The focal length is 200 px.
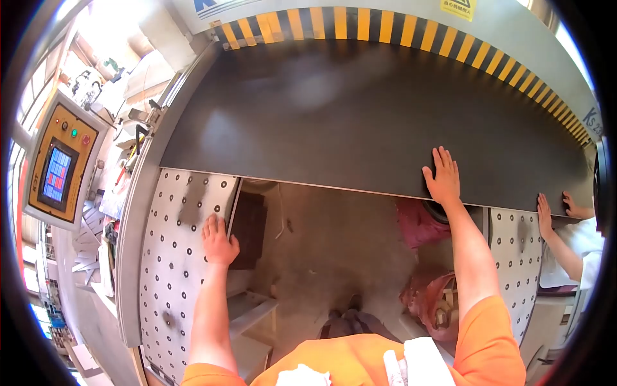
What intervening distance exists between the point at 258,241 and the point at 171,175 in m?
0.991

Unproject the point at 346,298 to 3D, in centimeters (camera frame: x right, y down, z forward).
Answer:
(27.1, 80.4, 125.0)

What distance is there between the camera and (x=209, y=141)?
2.046 ft

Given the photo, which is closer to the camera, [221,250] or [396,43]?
[221,250]

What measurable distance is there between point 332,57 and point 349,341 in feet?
3.300

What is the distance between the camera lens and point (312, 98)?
0.727m

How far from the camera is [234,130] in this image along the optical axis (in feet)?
2.039

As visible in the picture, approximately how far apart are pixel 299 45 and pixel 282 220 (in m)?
1.180

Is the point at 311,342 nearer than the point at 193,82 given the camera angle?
Yes

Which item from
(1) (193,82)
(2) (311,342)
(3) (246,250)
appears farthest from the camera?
(3) (246,250)

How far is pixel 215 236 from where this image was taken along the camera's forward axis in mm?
478

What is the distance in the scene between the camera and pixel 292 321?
1.247m

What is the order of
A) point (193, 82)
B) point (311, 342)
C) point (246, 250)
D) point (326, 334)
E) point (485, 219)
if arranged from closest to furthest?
point (311, 342) < point (485, 219) < point (326, 334) < point (193, 82) < point (246, 250)

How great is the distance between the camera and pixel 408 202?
3.813 ft

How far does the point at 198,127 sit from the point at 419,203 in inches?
47.08

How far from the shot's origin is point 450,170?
0.438 meters

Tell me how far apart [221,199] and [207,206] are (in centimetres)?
5.8

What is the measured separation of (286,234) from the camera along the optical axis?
144.1 centimetres

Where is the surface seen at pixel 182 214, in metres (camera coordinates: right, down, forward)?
(-0.426, 0.090, 0.559)

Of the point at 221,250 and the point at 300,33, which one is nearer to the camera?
the point at 221,250

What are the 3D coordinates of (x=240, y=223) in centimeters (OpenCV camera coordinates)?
(-55.3, 29.0, 149.0)

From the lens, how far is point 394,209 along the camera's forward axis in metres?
1.289

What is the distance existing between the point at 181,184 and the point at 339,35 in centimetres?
92.2
